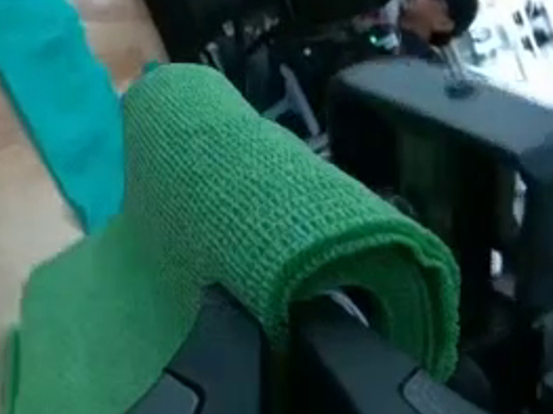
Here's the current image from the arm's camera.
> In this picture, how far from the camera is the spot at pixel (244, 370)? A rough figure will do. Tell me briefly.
The camera sees the spot at pixel (244, 370) at a depth of 7 cm.
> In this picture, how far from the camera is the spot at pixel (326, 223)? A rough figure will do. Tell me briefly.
The camera sees the spot at pixel (326, 223) at a depth of 9 cm.
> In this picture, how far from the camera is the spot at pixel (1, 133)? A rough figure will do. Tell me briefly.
The camera sees the spot at pixel (1, 133) at a depth of 12 cm.
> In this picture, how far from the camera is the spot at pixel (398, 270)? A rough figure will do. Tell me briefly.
The camera sees the spot at pixel (398, 270) at a depth of 10 cm.
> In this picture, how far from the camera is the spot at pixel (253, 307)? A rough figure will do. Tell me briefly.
The camera sees the spot at pixel (253, 307) at a depth of 9 cm.
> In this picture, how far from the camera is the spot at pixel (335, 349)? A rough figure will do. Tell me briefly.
The camera sees the spot at pixel (335, 349) at a depth of 8 cm.
